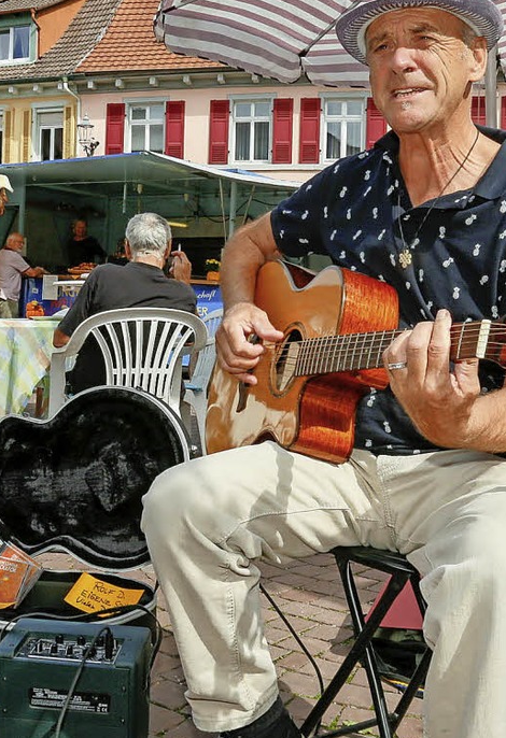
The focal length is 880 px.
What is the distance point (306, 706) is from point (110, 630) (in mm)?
736

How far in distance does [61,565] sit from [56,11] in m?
25.2

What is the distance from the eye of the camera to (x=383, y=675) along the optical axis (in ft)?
9.21

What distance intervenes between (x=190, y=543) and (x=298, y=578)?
212cm

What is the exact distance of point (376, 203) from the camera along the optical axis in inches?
95.5

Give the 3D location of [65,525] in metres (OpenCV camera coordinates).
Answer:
(-0.73, 0.61, 3.47)

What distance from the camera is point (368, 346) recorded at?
81.1 inches

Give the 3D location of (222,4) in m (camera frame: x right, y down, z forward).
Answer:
(-0.17, -2.02, 4.83)

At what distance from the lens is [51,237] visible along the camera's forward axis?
20846 mm

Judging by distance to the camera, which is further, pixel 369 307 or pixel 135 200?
pixel 135 200

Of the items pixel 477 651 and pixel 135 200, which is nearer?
pixel 477 651

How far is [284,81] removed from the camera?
5.26m

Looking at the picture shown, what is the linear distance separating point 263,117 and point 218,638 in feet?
73.4

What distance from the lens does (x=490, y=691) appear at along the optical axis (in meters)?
1.59

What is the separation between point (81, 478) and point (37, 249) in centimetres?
1806

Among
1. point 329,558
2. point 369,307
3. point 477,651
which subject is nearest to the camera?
point 477,651

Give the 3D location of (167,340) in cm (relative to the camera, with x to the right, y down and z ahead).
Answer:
(-48, -16, 494)

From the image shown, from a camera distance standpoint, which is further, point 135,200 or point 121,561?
point 135,200

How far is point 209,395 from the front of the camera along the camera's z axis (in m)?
2.95

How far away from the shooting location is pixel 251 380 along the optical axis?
2.47 m

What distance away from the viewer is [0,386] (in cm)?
583

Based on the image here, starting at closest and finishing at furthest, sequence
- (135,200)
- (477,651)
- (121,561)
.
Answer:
(477,651) → (121,561) → (135,200)

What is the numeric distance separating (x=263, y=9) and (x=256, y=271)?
2705 mm
